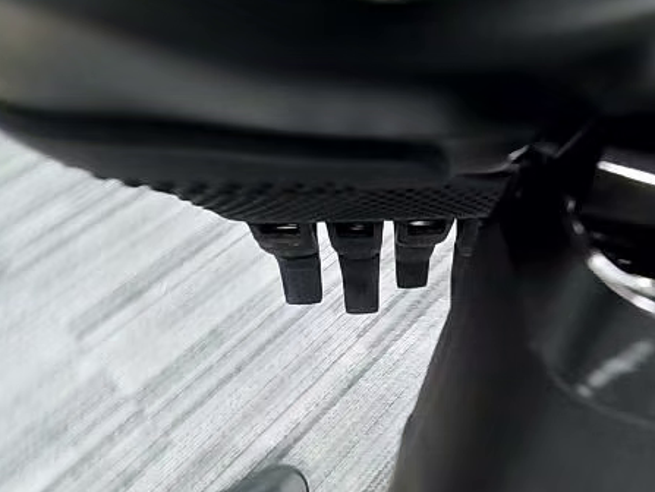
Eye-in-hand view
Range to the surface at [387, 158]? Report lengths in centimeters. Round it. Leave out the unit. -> 7
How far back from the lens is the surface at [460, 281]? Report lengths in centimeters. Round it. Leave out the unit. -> 8
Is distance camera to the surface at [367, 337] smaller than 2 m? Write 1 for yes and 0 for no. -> 1
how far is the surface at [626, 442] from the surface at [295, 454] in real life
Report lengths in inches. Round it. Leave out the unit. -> 24
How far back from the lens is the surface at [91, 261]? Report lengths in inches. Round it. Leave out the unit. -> 26
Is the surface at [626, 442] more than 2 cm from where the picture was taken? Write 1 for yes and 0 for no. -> 1
